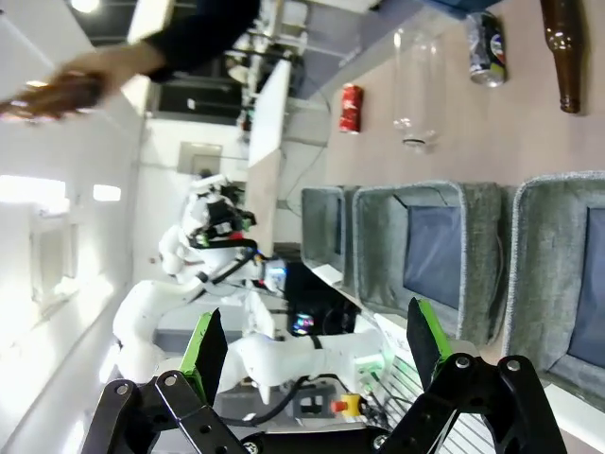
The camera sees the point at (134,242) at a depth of 5.09 meters.
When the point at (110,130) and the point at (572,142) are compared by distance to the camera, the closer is the point at (572,142).
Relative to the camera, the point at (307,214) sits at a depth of 0.95 meters.
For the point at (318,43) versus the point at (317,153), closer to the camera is the point at (317,153).
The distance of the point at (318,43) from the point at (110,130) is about 2.94 meters.
